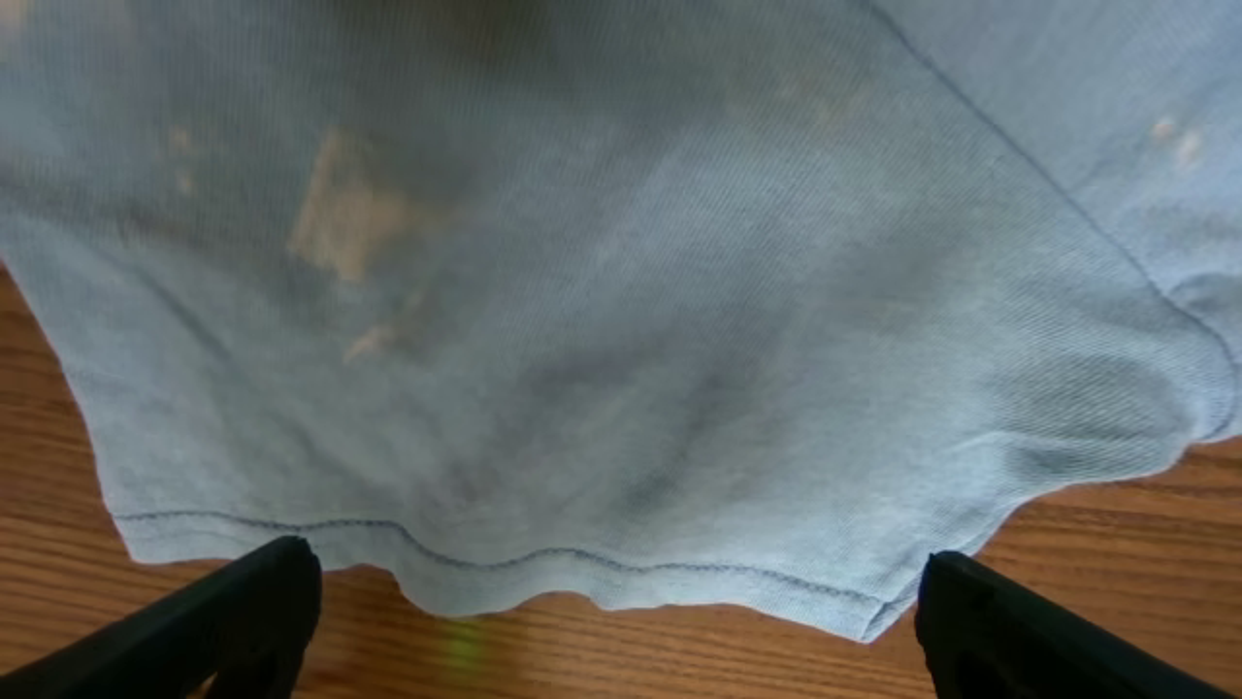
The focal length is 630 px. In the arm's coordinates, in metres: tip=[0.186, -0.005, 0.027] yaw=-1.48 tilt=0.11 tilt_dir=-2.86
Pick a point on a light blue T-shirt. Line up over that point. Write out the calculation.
Light blue T-shirt: at (635, 303)
Spot straight below the gripper: (613, 405)
Gap right in the picture: about 0.004 m
Gap up in the picture: about 0.025 m
Picture right, in the arm's axes = (cos(yaw), sin(yaw)) = (cos(-1.48), sin(-1.48)) = (0.091, -0.996)
Picture up, in the arm's axes = (-sin(yaw), cos(yaw)) = (0.996, 0.091)
Move = gap right * picture right + gap up * picture up = 0.004 * (0.091, -0.996) + 0.025 * (0.996, 0.091) = (0.025, -0.002) m
New position = tip + move = (0.186, -0.005) + (0.025, -0.002) = (0.211, -0.007) m
Distance to move = sqrt(0.025^2 + (-0.002)^2) = 0.025 m
Already lined up (within 0.02 m)? 0.025 >= 0.02, so no
